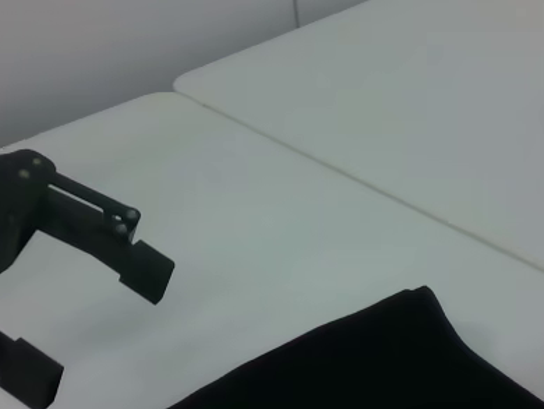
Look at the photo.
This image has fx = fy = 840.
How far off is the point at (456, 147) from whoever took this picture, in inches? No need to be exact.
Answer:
~25 inches
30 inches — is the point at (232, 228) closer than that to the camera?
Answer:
yes
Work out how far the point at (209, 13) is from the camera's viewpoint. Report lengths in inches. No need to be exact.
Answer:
~35 inches
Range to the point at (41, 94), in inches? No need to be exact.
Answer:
~33 inches
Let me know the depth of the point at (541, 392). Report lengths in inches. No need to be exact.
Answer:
~16 inches
